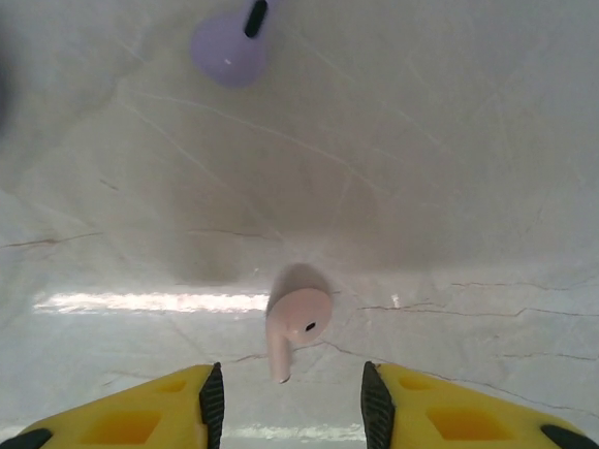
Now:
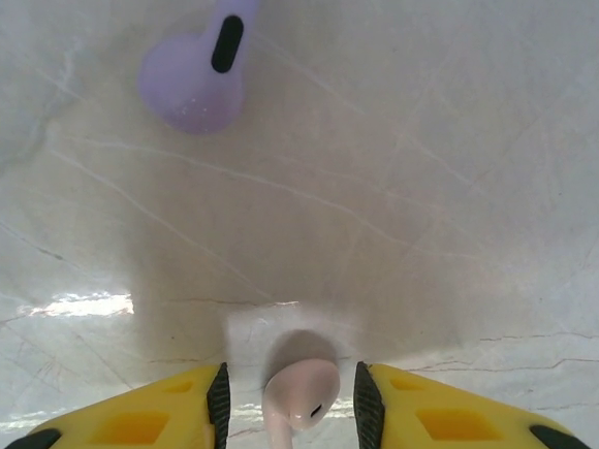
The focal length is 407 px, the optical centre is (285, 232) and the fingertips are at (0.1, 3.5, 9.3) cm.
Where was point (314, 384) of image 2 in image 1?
[310, 311]
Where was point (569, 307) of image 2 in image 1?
[527, 258]
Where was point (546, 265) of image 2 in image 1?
[505, 220]
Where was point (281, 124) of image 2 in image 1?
[292, 88]
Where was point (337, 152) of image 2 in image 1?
[334, 113]
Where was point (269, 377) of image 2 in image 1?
[272, 304]
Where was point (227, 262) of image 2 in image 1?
[245, 200]
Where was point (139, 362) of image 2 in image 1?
[167, 285]
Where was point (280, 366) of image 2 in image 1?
[282, 294]
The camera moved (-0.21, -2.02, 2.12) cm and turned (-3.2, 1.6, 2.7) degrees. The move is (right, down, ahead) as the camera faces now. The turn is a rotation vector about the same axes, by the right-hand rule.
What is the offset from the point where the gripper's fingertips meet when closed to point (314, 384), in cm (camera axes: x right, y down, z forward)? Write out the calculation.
Same point in image 1: (310, 311)
Lens distortion: small
With the camera's turn undone = (310, 311) rotated by (3.2, -1.6, -2.7) degrees = (302, 287)
Parallax in y = 287 - 384 = -97 px
Pixels from centre = 287 - 232 = 55 px
Depth = (focal length × move down - pixels from centre × move ahead) / parallax = (407 × (-2.02) - 55 × 2.12) / (-97) = (-822.14 - 116.6) / (-97) = -938.74 / (-97) = 9.7 cm
Right of the camera = (x - centre x) × depth / focal length = (314 - 285) × 9.7 / 407 = 0.7 cm
Down from the camera = (y - centre y) × depth / focal length = (384 - 232) × 9.7 / 407 = 3.6 cm
From the fingertips = (right, down, depth) - fingertips = (0.7, 3.6, 9.7) - (0.1, 3.5, 9.3) = (0.6, 0.1, 0.4) cm
If I closed now, would that point be between the fingertips? yes
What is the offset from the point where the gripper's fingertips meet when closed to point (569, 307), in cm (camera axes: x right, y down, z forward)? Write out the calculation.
Same point in image 1: (527, 258)
Lens distortion: small
With the camera's turn undone = (527, 258) rotated by (3.2, -1.6, -2.7) degrees = (512, 224)
Parallax in y = 224 - 307 = -83 px
Pixels from centre = 224 - 232 = -8 px
Depth = (focal length × move down - pixels from centre × move ahead) / parallax = (407 × (-2.02) - (-8) × 2.12) / (-83) = (-822.14 - (-16.96)) / (-83) = -805.18 / (-83) = 9.7 cm
Right of the camera = (x - centre x) × depth / focal length = (569 - 285) × 9.7 / 407 = 6.8 cm
Down from the camera = (y - centre y) × depth / focal length = (307 - 232) × 9.7 / 407 = 1.8 cm
From the fingertips = (right, down, depth) - fingertips = (6.8, 1.8, 9.7) - (0.1, 3.5, 9.3) = (6.7, -1.7, 0.4) cm
If I closed now, would that point be between the fingertips? no
